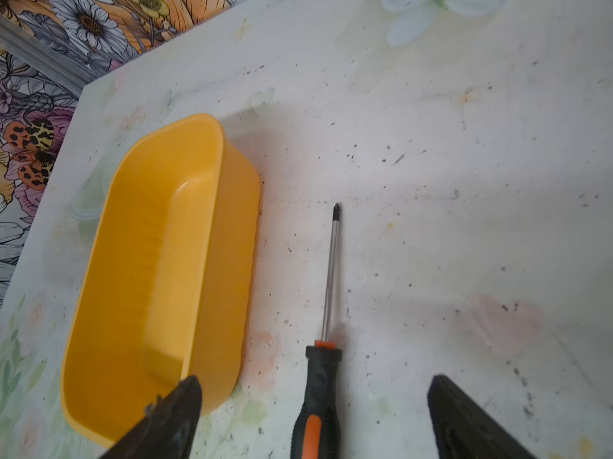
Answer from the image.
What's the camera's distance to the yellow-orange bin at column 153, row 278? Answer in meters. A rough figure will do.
Roughly 0.29 meters
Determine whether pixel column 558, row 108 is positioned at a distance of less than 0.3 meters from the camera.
Yes
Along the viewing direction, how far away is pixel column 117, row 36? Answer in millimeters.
Roughly 536 millimeters
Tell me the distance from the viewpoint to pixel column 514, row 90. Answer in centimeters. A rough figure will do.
Roughly 17 centimeters
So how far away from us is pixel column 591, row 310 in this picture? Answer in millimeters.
Roughly 124 millimeters
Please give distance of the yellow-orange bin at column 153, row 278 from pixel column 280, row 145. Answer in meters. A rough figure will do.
Roughly 0.20 meters
